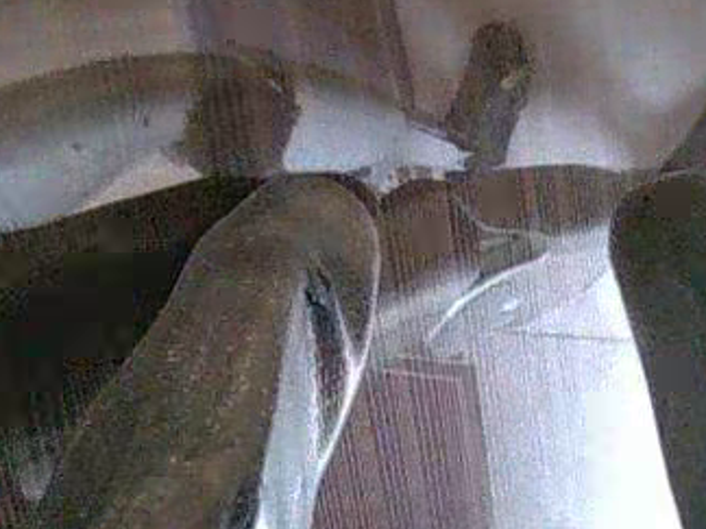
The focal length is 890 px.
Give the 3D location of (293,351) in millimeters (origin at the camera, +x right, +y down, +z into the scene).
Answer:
(-4, 7, 70)

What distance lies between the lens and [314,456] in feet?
0.242

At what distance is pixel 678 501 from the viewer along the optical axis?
77 millimetres

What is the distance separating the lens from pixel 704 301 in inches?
2.92

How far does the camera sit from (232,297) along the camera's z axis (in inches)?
2.80

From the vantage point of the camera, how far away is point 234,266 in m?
0.075

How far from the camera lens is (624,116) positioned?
666mm

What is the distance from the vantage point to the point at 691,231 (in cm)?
8.3

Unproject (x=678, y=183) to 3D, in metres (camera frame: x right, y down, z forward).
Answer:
(0.035, -0.009, 0.093)

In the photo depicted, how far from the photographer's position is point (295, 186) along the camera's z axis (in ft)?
0.298

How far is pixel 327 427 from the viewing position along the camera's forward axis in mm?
79
